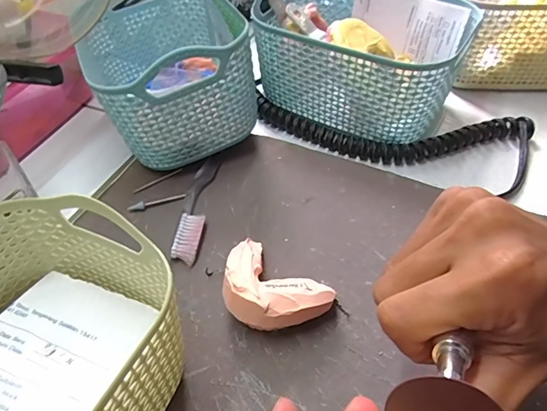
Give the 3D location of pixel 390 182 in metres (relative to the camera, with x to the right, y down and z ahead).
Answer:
(0.089, -0.017, 0.333)

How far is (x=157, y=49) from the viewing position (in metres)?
0.42

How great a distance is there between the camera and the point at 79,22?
328mm

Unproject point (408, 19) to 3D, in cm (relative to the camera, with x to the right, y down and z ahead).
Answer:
(11.8, -16.2, 38.5)

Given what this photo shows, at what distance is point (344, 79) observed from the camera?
12.93 inches

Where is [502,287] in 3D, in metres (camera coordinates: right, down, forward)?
(0.078, 0.028, 0.148)

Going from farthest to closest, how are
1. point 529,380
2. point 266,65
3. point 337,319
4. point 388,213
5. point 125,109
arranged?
point 266,65, point 388,213, point 125,109, point 337,319, point 529,380

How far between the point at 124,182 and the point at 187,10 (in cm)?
17.9

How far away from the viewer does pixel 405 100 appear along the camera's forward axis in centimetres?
31.6

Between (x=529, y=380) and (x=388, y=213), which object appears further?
(x=388, y=213)

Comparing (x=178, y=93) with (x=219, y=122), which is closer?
(x=178, y=93)

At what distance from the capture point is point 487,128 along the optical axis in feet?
1.19

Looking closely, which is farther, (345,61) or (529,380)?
(345,61)

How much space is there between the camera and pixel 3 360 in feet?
0.64

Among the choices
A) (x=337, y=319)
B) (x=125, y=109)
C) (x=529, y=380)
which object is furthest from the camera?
(x=125, y=109)

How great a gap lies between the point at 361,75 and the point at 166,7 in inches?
8.02

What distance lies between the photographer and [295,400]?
22.5 centimetres

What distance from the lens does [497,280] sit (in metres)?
0.15

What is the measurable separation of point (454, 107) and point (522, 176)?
0.10 meters

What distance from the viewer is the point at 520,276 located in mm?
147

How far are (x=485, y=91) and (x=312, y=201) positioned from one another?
21.6 cm

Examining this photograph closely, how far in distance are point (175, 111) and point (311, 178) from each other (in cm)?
11.4

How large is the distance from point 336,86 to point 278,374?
0.22 m
